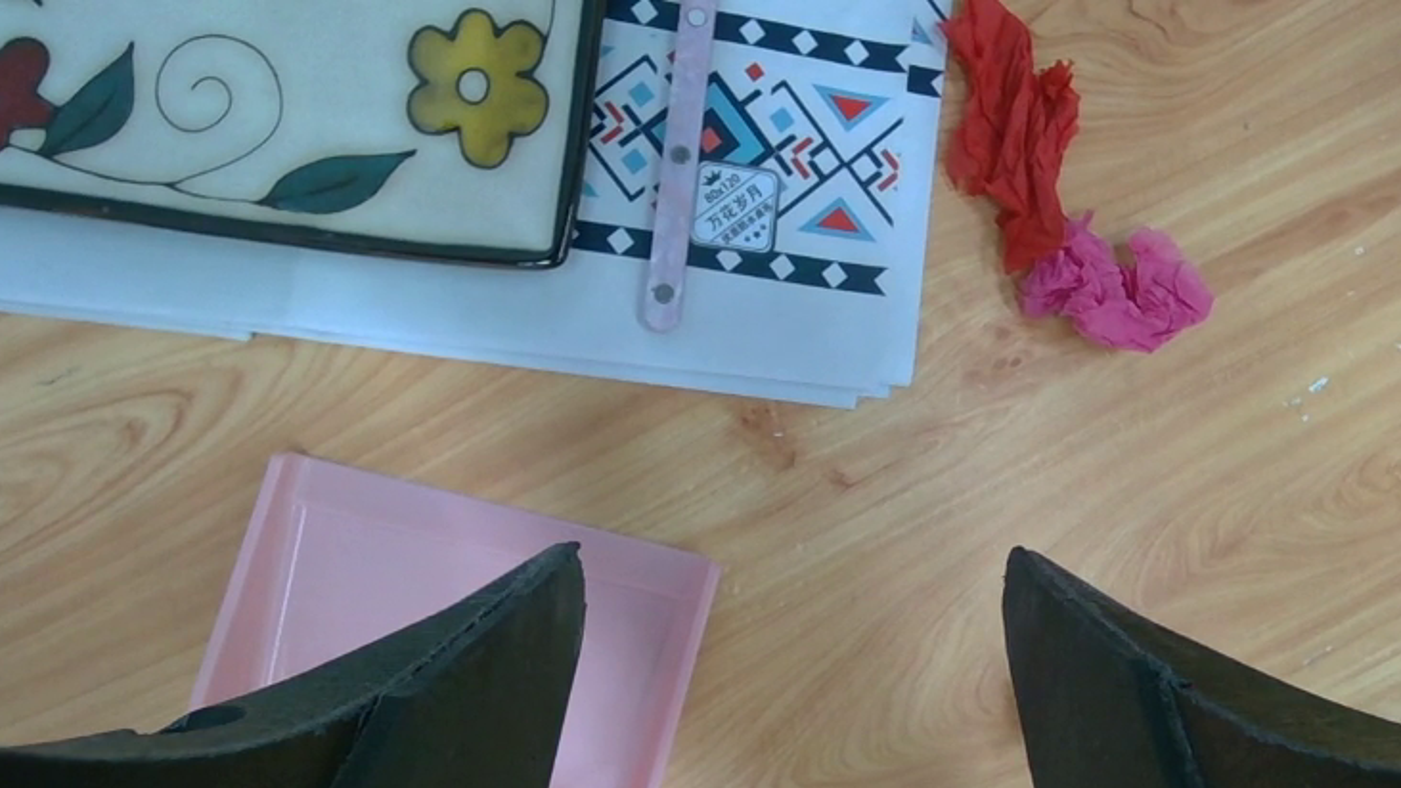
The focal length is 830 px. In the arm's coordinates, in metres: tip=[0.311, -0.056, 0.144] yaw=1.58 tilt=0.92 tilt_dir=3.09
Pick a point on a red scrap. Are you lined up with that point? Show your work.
Red scrap: pixel (1013, 125)
Where the gripper would land, going straight down: (759, 527)
Offset right in the picture ≈ 0.082 m
Offset up in the picture ≈ 0.138 m
Picture right, in the arm's axes = (cos(yaw), sin(yaw)) = (cos(1.58), sin(1.58)) = (-0.009, 1.000)
Picture up, in the arm's axes = (-sin(yaw), cos(yaw)) = (-1.000, -0.009)
Move = offset right · picture right + offset up · picture up = 0.082 · (-0.009, 1.000) + 0.138 · (-1.000, -0.009) = (-0.139, 0.081) m
Target = tip + move = (0.311, -0.056) + (-0.139, 0.081) = (0.172, 0.025) m
Distance to move = √((-0.139)² + 0.081²) = 0.161 m
Lined up (within 0.02 m)? 0.161 ≥ 0.02, so no
